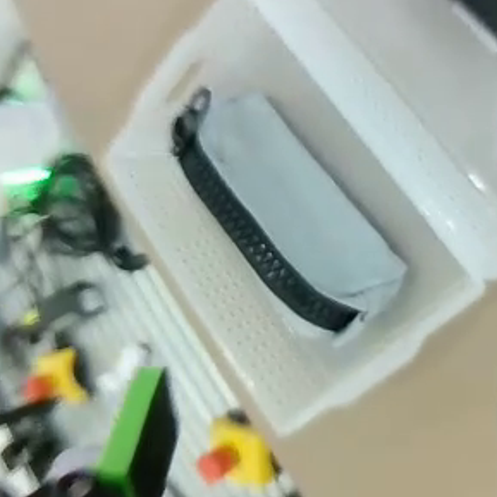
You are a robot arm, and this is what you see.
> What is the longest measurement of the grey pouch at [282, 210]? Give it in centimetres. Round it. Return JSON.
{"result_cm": 19}
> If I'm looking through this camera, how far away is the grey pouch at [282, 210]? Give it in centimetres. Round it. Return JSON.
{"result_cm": 50}
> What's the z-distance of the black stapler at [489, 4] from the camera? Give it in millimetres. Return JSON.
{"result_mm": 389}
